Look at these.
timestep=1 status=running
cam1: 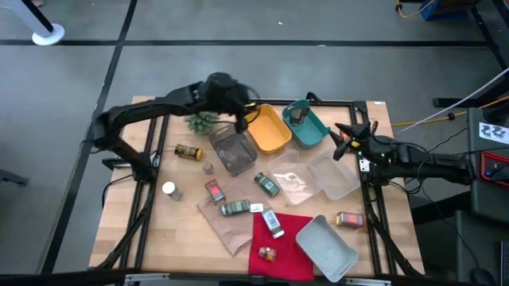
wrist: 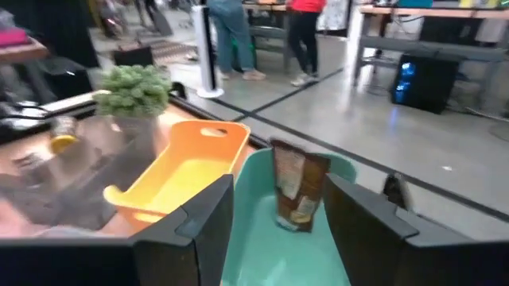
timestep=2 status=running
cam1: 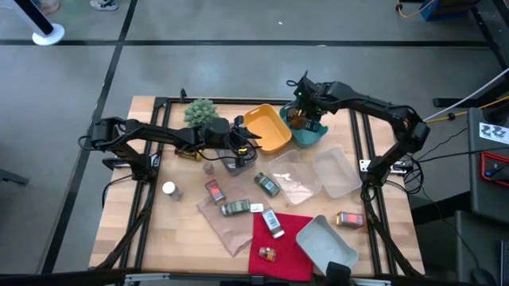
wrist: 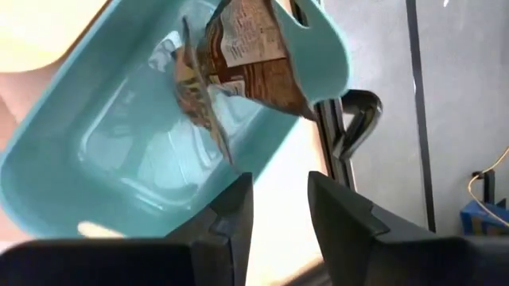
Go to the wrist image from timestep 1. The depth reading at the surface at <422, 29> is 2.50 metres.
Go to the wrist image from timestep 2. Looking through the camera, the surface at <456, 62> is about 1.67 metres away.
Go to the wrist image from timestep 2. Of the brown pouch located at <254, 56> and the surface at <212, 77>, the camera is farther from the surface at <212, 77>.
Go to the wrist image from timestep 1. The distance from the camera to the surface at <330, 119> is 2.46 metres.
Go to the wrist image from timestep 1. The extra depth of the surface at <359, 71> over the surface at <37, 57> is 1.29 metres.
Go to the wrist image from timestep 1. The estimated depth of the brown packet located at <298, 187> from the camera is 0.32 metres.
